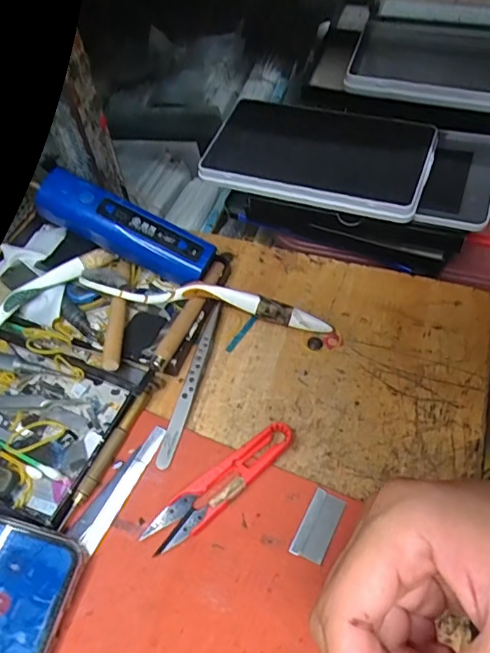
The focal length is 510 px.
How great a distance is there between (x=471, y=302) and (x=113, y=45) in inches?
24.09

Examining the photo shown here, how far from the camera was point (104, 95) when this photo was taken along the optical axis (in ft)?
2.21

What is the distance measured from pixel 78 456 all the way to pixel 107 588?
78 mm

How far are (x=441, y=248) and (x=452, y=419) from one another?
13.9cm

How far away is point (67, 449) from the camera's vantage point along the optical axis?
315 mm

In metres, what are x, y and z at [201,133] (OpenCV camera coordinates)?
(-0.054, -0.236, 0.625)

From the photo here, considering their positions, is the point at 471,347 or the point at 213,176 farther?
the point at 213,176

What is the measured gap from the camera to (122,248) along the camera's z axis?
361 millimetres

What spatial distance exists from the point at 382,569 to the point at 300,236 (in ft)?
1.00

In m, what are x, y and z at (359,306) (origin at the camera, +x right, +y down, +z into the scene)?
(0.083, -0.014, 0.370)

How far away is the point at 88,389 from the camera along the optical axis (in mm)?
338

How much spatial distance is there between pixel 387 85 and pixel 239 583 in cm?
36.4

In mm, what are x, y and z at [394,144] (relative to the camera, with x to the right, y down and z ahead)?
(118, -144, 405)

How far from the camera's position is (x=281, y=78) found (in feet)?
2.17

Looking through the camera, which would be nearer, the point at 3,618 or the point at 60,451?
the point at 3,618

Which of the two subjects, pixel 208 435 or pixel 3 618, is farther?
pixel 208 435

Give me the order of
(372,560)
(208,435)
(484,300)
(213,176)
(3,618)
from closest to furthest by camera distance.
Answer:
(372,560) < (3,618) < (208,435) < (484,300) < (213,176)

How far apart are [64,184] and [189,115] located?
306 millimetres

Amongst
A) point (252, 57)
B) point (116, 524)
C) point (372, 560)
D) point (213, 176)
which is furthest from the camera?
point (252, 57)

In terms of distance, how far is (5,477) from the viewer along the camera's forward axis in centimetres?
29.3

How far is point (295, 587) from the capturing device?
26.6 cm

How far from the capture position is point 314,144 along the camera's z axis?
41.7 cm

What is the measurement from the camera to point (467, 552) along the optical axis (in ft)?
0.57
